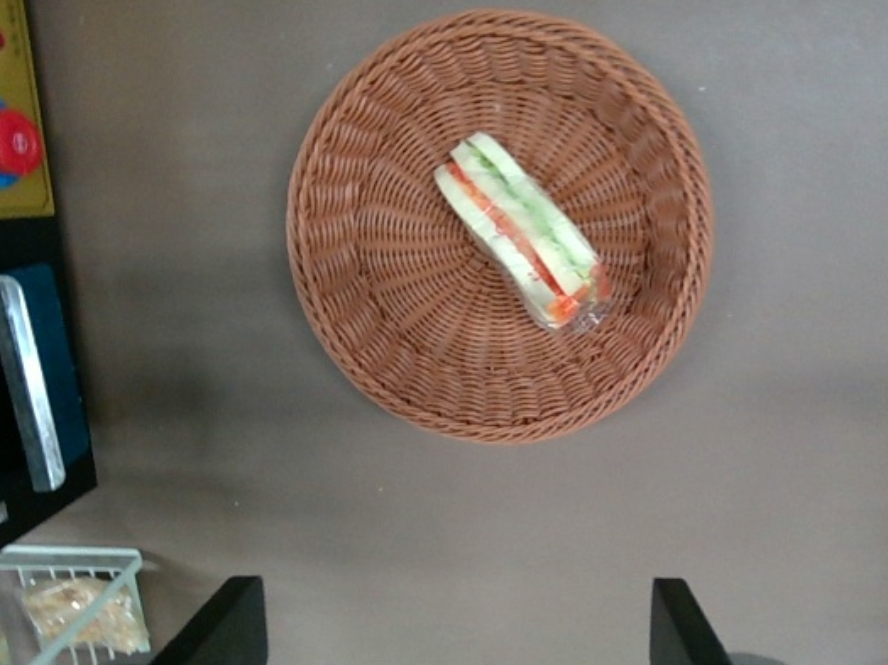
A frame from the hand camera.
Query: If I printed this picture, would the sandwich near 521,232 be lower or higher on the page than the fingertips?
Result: higher
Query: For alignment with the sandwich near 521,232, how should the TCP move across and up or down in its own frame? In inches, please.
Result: right 0.8 in, up 3.9 in
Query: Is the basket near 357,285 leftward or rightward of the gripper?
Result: left
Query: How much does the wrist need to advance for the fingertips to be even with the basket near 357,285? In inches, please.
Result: approximately 14.1 in
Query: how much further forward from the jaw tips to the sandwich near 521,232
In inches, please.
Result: approximately 10.4 in
